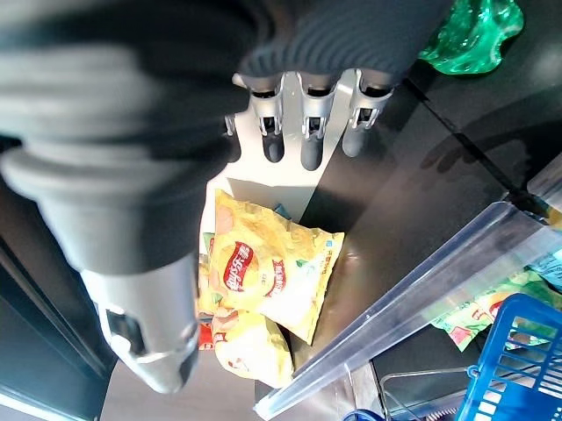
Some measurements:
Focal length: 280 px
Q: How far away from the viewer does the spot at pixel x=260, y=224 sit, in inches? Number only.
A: 17.2
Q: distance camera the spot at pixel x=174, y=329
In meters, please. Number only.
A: 0.079
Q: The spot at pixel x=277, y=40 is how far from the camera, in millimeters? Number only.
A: 67
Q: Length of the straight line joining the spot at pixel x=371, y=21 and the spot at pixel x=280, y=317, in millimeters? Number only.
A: 428
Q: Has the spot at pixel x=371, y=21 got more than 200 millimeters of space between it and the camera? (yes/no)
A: No
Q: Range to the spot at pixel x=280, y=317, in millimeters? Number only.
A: 447
